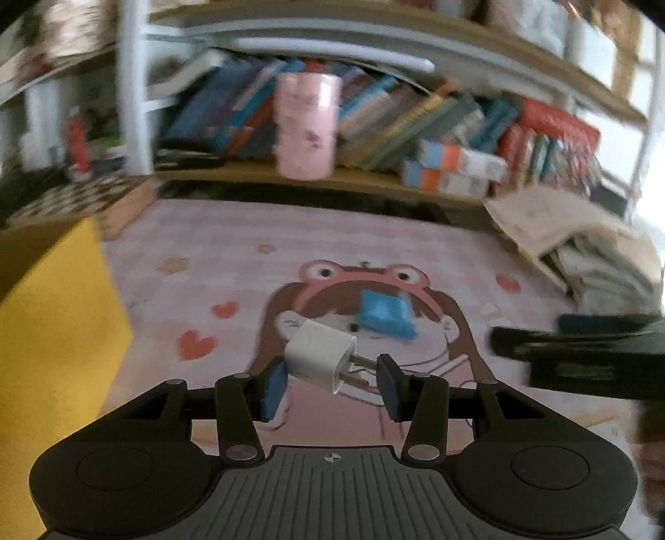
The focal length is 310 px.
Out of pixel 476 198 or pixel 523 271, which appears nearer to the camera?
pixel 523 271

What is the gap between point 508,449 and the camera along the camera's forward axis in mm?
55

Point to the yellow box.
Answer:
(54, 328)

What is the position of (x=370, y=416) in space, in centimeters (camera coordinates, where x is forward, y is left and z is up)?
(20.4, -2.5, -9.1)

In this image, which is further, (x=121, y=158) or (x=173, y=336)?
(x=121, y=158)

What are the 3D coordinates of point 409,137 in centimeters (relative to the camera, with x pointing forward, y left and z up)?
(46.4, -12.3, 24.7)

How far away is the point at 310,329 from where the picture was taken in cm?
15.2

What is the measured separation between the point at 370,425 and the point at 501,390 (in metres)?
0.14

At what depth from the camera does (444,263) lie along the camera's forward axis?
37.4cm

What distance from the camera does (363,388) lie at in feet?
0.73

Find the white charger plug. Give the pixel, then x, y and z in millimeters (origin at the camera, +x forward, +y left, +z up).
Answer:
(321, 358), at (138, 6, -33)

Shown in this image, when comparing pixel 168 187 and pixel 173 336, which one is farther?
pixel 168 187

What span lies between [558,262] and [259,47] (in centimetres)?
53.6

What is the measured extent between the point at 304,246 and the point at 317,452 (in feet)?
1.06

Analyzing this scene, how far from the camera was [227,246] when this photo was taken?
0.35 meters

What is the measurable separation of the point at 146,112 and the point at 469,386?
1.925 ft

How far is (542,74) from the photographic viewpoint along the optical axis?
1.253 feet

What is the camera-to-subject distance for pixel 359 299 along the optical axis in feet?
0.99

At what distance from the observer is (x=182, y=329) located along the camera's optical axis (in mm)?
247
